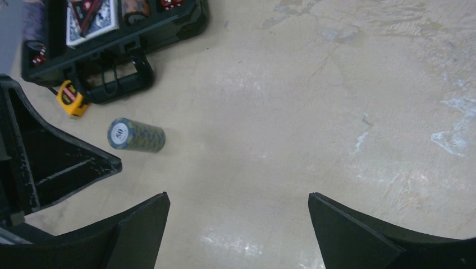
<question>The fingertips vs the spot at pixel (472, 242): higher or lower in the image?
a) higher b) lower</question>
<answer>a) higher</answer>
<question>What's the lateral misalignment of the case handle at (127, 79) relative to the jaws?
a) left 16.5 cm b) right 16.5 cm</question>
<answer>a) left 16.5 cm</answer>
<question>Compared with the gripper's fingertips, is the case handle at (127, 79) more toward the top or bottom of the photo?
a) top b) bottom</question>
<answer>a) top</answer>
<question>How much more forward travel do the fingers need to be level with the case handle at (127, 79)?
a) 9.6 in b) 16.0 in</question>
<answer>a) 9.6 in</answer>
